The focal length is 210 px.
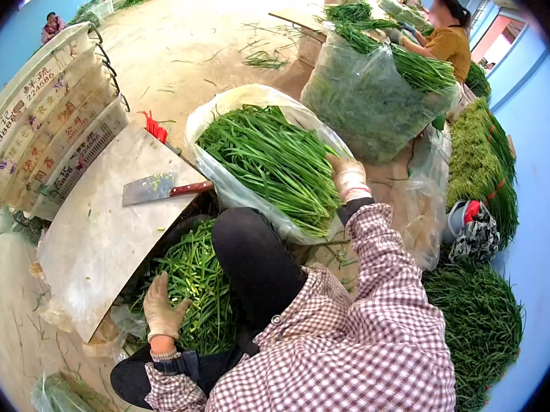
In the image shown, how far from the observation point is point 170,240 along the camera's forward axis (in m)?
0.585

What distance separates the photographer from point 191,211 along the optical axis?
25.18 inches

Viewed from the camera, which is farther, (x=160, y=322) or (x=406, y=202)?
(x=406, y=202)

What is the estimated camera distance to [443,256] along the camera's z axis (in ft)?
2.699

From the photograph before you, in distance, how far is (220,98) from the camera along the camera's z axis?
1.946 ft

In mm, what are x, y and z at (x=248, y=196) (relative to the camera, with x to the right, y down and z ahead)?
(-75, -27, 593)

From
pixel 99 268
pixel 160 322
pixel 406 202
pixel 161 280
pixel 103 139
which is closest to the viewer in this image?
pixel 160 322

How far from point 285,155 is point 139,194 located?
452mm

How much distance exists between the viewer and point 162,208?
0.515 metres

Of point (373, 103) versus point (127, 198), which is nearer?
point (127, 198)

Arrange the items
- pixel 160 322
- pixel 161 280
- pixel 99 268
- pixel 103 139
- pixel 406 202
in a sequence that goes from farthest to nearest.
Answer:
pixel 406 202, pixel 103 139, pixel 99 268, pixel 161 280, pixel 160 322

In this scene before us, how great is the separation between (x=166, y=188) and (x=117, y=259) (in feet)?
0.843

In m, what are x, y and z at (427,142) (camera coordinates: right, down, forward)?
(1.186, -0.502, 1.271)

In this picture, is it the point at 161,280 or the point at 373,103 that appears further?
the point at 373,103

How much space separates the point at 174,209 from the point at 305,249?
542 mm

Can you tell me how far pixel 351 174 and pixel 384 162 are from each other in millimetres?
809

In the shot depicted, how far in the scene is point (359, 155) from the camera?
1061 millimetres

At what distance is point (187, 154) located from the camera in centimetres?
56.7

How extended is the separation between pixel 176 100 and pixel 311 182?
96.5cm

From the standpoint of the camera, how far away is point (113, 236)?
1.566 feet

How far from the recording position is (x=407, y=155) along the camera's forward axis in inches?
45.31

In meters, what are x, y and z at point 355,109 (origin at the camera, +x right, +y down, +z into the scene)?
(0.353, -0.423, 0.810)

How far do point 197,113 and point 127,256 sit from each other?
461 millimetres
